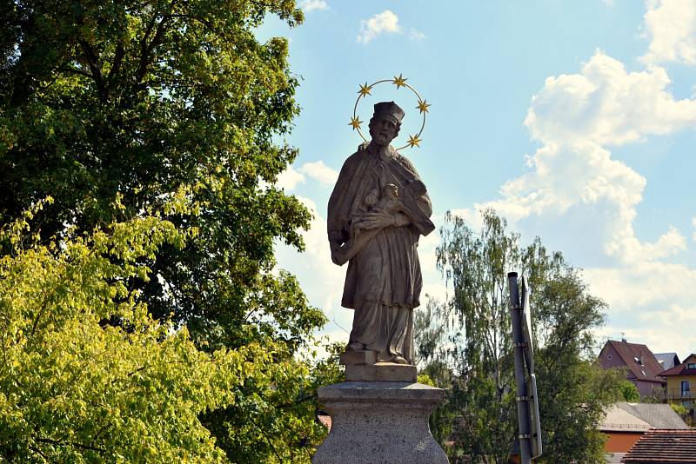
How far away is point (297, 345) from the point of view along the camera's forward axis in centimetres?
1881

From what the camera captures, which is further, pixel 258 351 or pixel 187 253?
pixel 187 253

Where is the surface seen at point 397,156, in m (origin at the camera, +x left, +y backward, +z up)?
(-0.40, -7.54, 0.61)

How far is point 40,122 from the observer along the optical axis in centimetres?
1480

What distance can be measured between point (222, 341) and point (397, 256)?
395 inches

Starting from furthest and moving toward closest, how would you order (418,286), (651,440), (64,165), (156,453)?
(651,440), (64,165), (156,453), (418,286)

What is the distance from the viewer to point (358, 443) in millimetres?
6703

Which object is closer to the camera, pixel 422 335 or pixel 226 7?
pixel 226 7

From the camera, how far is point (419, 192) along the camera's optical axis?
740cm

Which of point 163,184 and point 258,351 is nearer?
point 258,351

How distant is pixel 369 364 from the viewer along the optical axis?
6.94 m

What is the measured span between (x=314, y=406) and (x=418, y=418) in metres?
10.9

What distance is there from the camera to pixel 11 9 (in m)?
17.1

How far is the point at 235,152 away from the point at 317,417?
5.40 metres

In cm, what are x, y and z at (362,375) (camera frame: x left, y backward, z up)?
(-11, -693, -108)

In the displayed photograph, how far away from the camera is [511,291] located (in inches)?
294

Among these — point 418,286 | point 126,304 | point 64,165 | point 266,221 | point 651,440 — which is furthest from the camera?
point 651,440

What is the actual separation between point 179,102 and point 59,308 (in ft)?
26.6

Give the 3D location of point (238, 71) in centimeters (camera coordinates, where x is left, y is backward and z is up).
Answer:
(201, -1705, 296)

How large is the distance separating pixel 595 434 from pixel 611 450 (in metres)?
21.8

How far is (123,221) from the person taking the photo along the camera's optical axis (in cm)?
1516

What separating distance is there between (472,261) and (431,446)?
33.0 meters

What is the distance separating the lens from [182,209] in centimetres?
1305
